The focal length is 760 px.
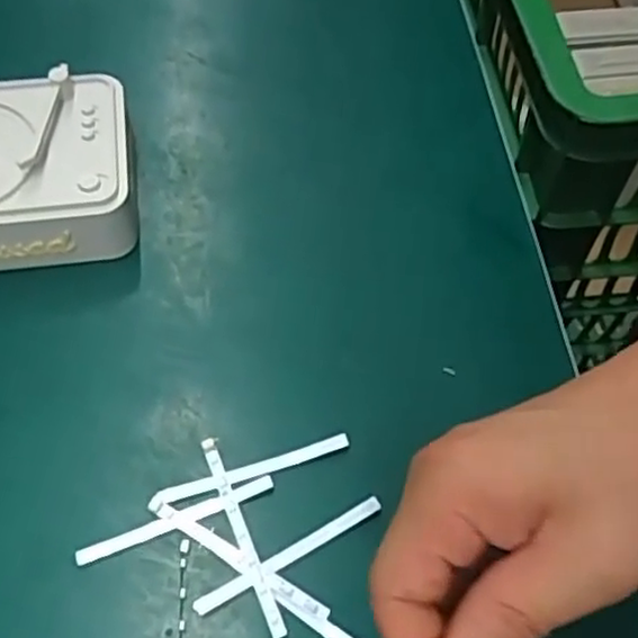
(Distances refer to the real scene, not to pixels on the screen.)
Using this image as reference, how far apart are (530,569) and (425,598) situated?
33mm

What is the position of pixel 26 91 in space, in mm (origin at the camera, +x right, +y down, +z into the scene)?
(-157, -122, 395)

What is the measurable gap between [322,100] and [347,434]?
0.728ft

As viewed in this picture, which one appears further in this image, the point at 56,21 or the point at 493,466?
the point at 56,21

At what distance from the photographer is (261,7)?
0.497m

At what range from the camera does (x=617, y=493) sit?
23.5 centimetres

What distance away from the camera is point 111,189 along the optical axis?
1.217 feet

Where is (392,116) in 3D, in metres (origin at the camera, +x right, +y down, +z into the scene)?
(0.046, -0.127, 0.473)

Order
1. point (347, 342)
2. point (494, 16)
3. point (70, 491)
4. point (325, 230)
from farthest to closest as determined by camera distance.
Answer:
point (494, 16) > point (325, 230) > point (347, 342) > point (70, 491)

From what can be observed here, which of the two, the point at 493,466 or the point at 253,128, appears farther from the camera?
the point at 253,128

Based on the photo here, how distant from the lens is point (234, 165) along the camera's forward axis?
0.439 metres

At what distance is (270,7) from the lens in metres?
0.498

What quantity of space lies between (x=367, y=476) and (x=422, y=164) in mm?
203

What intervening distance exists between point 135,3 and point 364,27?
6.17 inches

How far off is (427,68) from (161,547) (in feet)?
1.095

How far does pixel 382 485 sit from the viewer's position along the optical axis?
13.64 inches

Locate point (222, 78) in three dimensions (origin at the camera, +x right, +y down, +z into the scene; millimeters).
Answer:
(-61, -152, 469)

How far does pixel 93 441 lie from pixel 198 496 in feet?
0.181

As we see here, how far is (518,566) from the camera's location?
0.776ft

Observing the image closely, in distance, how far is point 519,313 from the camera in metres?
0.394

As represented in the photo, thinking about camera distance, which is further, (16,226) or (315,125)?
(315,125)

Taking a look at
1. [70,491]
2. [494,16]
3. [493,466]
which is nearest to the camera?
[493,466]

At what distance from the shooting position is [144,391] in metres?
0.367
